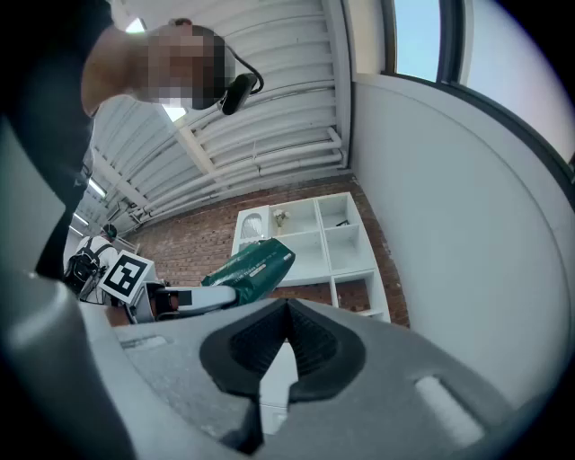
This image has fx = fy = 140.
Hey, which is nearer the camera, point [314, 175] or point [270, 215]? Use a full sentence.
Depth-wise, of point [314, 175] and point [270, 215], the nearer is point [270, 215].
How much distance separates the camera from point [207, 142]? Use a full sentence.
Point [207, 142] appears at a camera distance of 1.62 meters.
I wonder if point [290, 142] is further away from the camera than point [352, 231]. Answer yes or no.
Yes
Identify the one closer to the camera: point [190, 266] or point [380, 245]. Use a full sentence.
Of point [190, 266] and point [380, 245], the lower depth value goes to point [380, 245].
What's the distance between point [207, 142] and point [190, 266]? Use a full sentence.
The actual distance between point [207, 142] and point [190, 266] is close to 1.81 meters.
